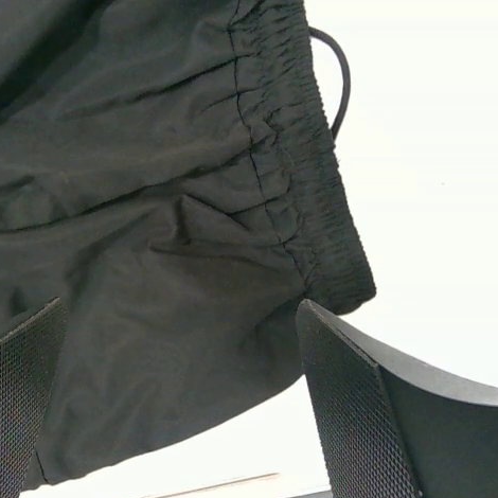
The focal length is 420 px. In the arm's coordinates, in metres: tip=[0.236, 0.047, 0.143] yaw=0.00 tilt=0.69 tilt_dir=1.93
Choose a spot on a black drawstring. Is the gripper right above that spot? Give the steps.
Black drawstring: at (316, 34)
Where the gripper would land: (238, 244)
Offset right in the image ≈ 0.037 m
Offset up in the image ≈ 0.120 m
Image right, in the arm's axes = (cos(yaw), sin(yaw)) = (cos(0.00), sin(0.00)) = (1.000, 0.000)
Image up, in the arm's axes = (-sin(yaw), cos(yaw)) = (0.000, 1.000)
Move = offset right * image right + offset up * image up = 0.037 * (1.000, 0.000) + 0.120 * (0.000, 1.000) = (0.037, 0.120) m
Goal = tip + move = (0.236, 0.047) + (0.037, 0.120) = (0.273, 0.167) m
Distance to move = sqrt(0.037^2 + 0.120^2) = 0.126 m
Lined up (within 0.02 m)? 0.126 >= 0.02, so no
